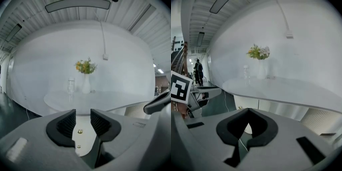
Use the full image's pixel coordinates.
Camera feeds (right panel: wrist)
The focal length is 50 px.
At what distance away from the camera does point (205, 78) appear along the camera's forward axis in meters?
2.813

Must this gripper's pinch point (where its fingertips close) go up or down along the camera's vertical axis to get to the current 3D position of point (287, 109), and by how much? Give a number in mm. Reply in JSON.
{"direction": "down", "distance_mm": 342}

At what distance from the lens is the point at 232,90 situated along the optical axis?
0.280 meters

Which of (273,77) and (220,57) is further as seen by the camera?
(220,57)

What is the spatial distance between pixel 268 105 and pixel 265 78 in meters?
0.269

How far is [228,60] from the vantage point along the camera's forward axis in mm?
1102

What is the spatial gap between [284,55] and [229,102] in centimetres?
150.6

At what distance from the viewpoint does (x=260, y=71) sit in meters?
0.503

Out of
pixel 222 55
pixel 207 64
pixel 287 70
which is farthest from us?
pixel 207 64

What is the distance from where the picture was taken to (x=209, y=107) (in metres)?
0.938

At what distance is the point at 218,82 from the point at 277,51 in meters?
2.293

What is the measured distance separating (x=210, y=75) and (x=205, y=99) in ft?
11.188

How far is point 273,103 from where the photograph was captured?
0.829 metres

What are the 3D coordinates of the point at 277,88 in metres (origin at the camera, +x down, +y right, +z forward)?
(0.021, 0.140, 0.326)

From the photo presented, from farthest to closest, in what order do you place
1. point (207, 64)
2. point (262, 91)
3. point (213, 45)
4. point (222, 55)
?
point (207, 64) → point (213, 45) → point (222, 55) → point (262, 91)

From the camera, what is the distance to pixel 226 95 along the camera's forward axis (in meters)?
1.448

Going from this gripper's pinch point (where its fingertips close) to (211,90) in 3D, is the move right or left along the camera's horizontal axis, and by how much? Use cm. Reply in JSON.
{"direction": "left", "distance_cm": 12.3}

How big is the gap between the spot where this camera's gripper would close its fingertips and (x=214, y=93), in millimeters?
126

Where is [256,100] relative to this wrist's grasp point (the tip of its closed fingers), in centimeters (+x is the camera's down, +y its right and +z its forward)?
(6.0, 2.6, 24.7)

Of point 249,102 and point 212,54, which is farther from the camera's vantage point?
point 212,54

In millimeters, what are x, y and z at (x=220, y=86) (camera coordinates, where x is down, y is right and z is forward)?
(56, -1471, 1773)

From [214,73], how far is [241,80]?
7.357 ft

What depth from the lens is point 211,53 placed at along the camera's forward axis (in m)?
1.576

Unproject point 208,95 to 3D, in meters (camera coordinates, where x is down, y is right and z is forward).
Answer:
(0.035, -0.150, 0.117)

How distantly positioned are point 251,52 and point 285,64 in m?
0.458

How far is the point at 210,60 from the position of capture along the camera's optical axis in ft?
5.870

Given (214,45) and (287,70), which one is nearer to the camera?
(287,70)
